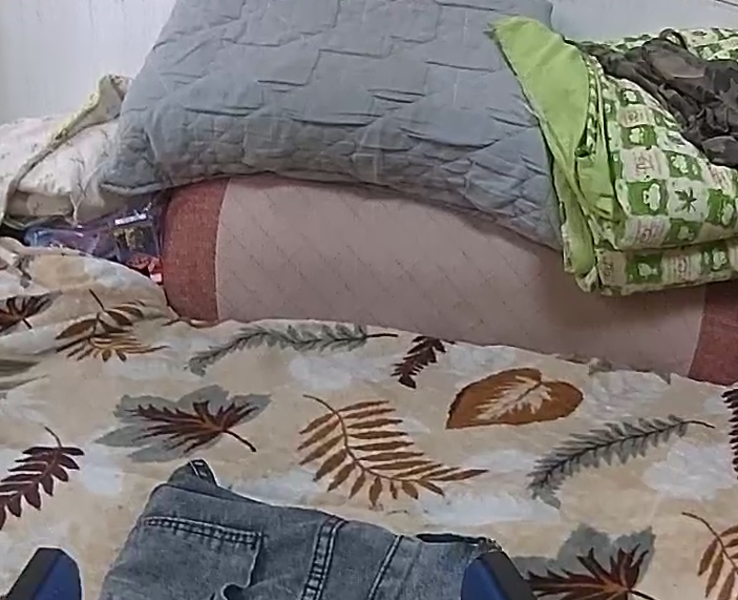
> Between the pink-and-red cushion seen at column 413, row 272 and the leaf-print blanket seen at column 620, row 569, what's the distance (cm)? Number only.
44.0
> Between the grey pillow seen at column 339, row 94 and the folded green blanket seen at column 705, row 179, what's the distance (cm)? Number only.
43.4
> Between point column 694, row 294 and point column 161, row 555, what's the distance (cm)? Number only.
68.3
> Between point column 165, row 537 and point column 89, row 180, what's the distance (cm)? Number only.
59.6
